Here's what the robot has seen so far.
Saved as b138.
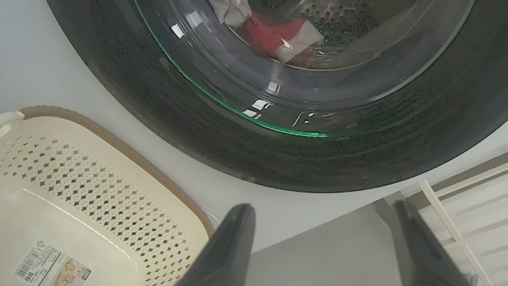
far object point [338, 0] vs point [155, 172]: point [155, 172]
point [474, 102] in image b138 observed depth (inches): 13.3
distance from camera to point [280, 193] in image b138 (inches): 20.4
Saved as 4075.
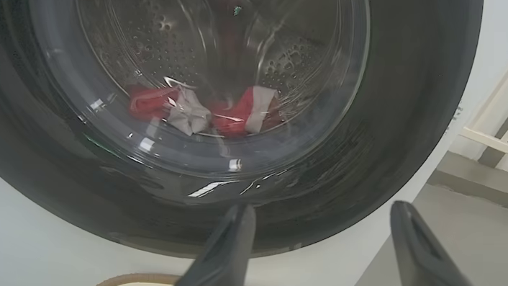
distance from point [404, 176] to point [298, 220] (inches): 5.3
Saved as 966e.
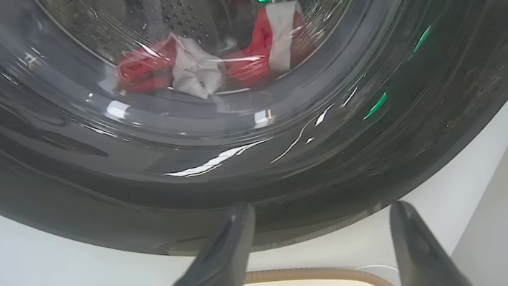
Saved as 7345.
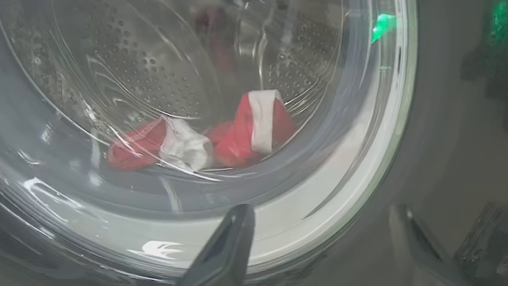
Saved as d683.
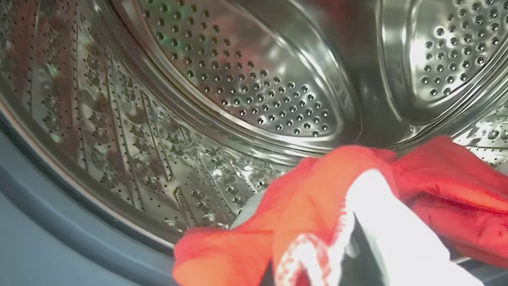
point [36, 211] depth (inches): 7.9
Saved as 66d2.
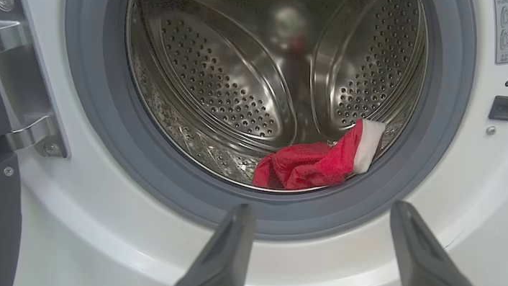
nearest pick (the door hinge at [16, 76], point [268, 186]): door hinge at [16, 76]
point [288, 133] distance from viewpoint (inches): 28.1
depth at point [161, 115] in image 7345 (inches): 15.7
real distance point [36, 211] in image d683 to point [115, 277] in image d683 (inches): 2.1
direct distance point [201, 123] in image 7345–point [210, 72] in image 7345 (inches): 2.2
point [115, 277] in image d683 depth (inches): 7.9
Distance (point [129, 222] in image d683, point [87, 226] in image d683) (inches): 1.0
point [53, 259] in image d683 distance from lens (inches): 7.4
